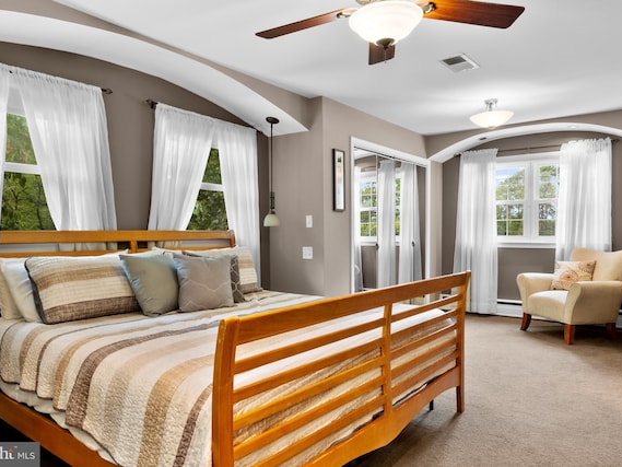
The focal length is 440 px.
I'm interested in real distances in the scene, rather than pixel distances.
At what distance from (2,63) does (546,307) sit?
5104 mm

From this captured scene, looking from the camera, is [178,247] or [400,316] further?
[178,247]

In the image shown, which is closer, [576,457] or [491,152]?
[576,457]

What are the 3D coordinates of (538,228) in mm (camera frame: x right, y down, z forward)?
(2975, -72, 5755)

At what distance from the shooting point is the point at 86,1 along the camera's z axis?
7.89ft

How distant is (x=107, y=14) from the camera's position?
8.39 feet

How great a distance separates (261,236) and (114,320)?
2.18 meters

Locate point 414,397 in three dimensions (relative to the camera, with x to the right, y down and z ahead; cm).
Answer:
(53, 84, 224)

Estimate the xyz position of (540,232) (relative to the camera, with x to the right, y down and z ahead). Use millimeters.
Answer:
(2995, -14, 5739)

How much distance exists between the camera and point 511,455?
2.27 meters

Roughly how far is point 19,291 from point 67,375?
0.86 metres

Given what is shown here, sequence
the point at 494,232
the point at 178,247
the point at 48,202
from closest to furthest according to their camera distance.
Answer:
the point at 48,202, the point at 178,247, the point at 494,232

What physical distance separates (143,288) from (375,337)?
1.43 metres

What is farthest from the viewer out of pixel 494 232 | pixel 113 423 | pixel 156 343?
pixel 494 232

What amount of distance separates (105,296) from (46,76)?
151cm

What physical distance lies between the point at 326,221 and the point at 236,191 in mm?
872

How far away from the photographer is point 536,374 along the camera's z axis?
3.56m

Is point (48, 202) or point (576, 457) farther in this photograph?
point (48, 202)

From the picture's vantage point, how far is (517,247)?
588 centimetres

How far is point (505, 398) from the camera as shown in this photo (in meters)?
3.05

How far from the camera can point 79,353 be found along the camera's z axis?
1.89 m

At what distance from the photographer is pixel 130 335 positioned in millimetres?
2062

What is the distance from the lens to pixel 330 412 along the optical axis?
169 cm
